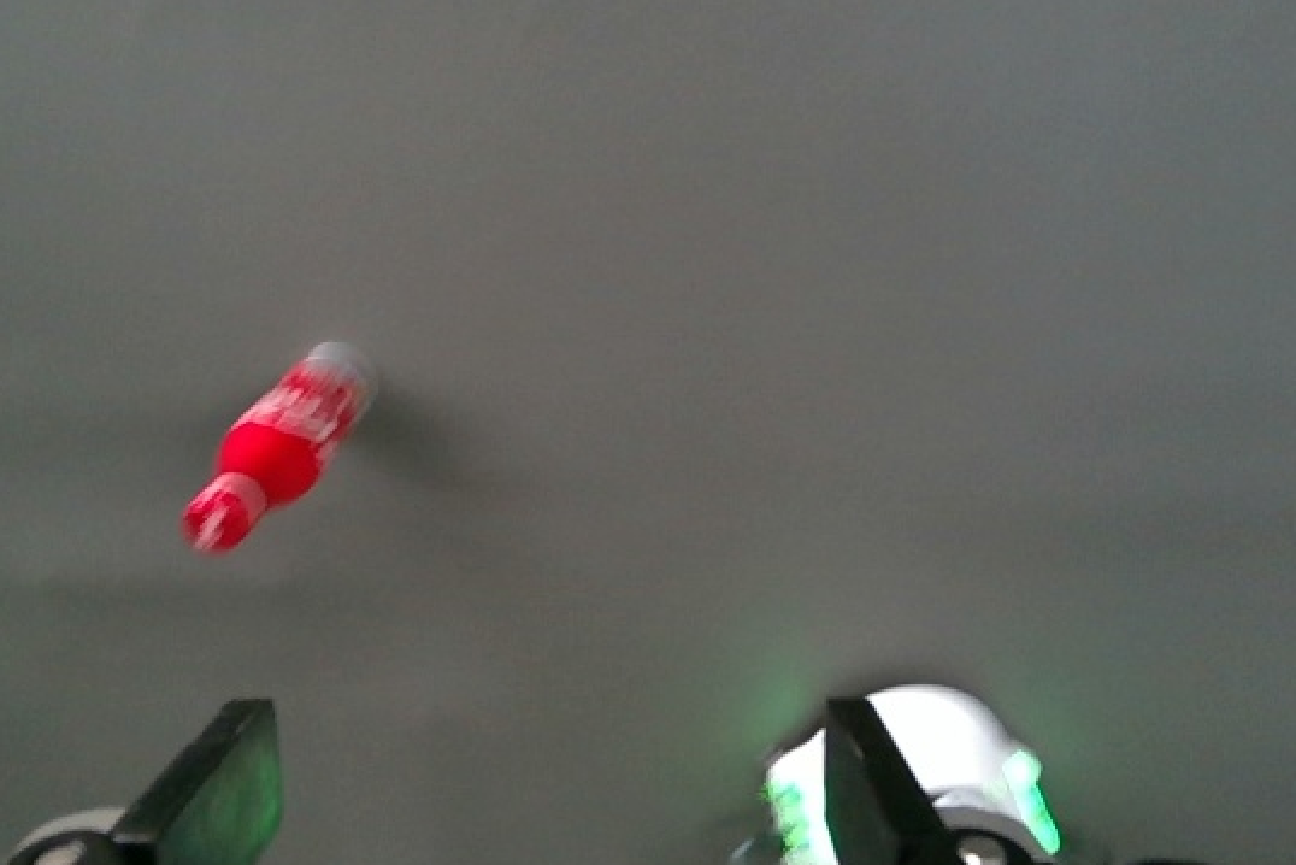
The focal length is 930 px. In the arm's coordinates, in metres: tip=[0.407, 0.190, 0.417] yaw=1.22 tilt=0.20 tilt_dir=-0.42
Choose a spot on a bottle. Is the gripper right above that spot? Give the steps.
Bottle: pixel (280, 444)
Where the gripper would land: (592, 260)
Gap right in the image ≈ -0.167 m
Gap up in the image ≈ -0.078 m
Image right, in the arm's axes = (cos(yaw), sin(yaw)) = (cos(1.22), sin(1.22)) = (0.344, 0.939)
Image up, in the arm's axes = (-sin(yaw), cos(yaw)) = (-0.939, 0.344)
Move = gap right × image right + gap up × image up = -0.167 × (0.344, 0.939) + (-0.078) × (-0.939, 0.344) = (0.016, -0.184) m
Goal = tip + move = (0.407, 0.190) + (0.016, -0.184) = (0.423, 0.006) m
Length of the move = √(0.016² + (-0.184)²) = 0.185 m
Lined up (within 0.02 m)? 0.185 ≥ 0.02, so no
